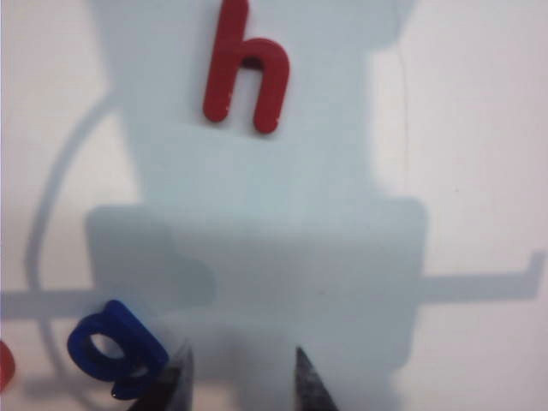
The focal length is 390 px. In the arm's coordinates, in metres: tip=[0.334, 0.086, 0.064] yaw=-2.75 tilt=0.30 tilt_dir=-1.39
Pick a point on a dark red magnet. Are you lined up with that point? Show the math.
Dark red magnet: pixel (265, 55)
Going straight down, the gripper lands at: (246, 291)
Gap right in the image ~ 0.005 m
Gap up in the image ~ 0.073 m
Image right, in the arm's axes = (cos(yaw), sin(yaw)) = (cos(-2.75), sin(-2.75)) = (-0.924, -0.382)
Image up, in the arm's axes = (-sin(yaw), cos(yaw)) = (0.382, -0.924)
Move = gap right * image right + gap up * image up = 0.005 * (-0.924, -0.382) + 0.073 * (0.382, -0.924) = (0.023, -0.069) m
New position = tip + move = (0.334, 0.086) + (0.023, -0.069) = (0.357, 0.017) m
Length of the move = sqrt(0.023**2 + (-0.069)**2) = 0.073 m
Lined up (within 0.02 m)? 0.073 >= 0.02, so no
